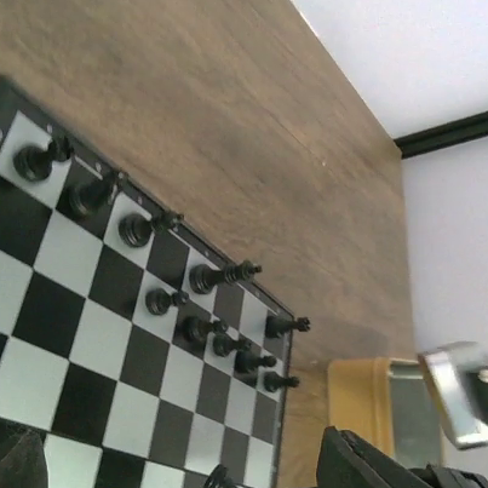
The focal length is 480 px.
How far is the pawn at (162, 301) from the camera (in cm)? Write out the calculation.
Physical size ≈ 2.4 cm
Endpoints: (145, 301), (187, 301)
Size in the image = 187 - 145 = 42 px
Distance = focal length · physical size / size in the image = 480 · 2.4 / 42 = 27.4 cm
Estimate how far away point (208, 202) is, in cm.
34.9
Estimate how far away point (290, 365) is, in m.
0.41
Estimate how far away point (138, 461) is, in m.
0.24
